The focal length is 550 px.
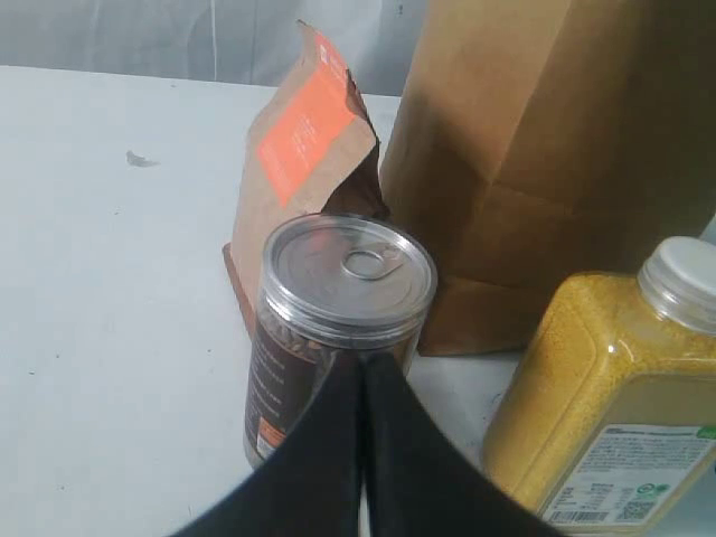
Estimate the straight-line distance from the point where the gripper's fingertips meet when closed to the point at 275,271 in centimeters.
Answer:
10.4

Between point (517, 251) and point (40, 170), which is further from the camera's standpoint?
point (40, 170)

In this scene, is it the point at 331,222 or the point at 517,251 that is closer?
the point at 331,222

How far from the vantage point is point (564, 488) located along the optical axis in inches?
9.60

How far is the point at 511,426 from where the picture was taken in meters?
0.269

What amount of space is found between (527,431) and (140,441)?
0.185 metres

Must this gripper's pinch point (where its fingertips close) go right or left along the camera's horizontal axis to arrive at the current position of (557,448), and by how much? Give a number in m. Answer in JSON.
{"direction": "right", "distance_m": 0.083}

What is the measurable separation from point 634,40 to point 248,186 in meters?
0.219

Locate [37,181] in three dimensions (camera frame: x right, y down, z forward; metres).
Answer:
(-0.258, -0.050, 0.451)

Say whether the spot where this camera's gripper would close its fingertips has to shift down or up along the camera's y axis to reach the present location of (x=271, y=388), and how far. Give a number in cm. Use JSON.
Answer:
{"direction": "down", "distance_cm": 2.9}

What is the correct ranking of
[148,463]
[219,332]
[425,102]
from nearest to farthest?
[148,463]
[425,102]
[219,332]

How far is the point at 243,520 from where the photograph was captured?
61mm

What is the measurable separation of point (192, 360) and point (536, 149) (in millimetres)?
219

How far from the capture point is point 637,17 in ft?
0.696

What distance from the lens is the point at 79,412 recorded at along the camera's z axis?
279 mm

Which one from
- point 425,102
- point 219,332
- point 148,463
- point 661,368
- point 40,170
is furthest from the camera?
point 40,170

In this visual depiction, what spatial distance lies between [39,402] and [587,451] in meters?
0.260

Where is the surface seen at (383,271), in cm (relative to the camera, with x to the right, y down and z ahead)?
(1.1, 1.2, 23.1)

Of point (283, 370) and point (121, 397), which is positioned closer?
point (283, 370)

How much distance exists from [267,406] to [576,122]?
18.1 centimetres

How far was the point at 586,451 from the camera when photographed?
0.748ft

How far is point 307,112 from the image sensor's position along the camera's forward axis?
0.303m

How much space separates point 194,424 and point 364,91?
25.24 inches

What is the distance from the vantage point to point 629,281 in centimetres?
22.9

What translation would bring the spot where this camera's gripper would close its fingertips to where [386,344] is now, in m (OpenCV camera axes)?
(0.010, 0.006, 0.090)

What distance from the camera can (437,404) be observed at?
320mm

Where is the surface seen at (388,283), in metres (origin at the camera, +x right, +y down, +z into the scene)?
(0.013, 0.016, 0.225)
